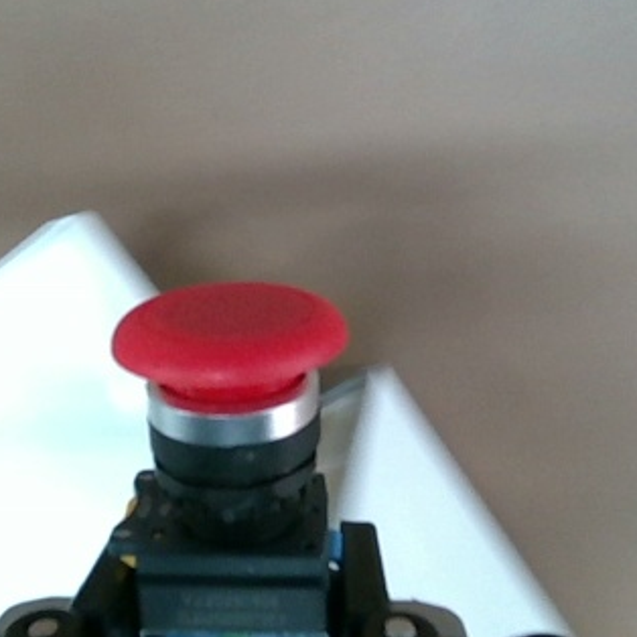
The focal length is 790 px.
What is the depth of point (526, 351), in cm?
43.2
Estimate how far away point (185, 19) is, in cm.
40.8
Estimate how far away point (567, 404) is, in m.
0.44
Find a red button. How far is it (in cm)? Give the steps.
Position in the image: (226, 347)
Opposite edges: (112, 347), (343, 347)
Apparent size = 343 − 112 = 231 px
Real size ≈ 3.7 cm
Distance = focal length × real size ÷ apparent size = 790 × 3.7 ÷ 231 = 12.7 cm
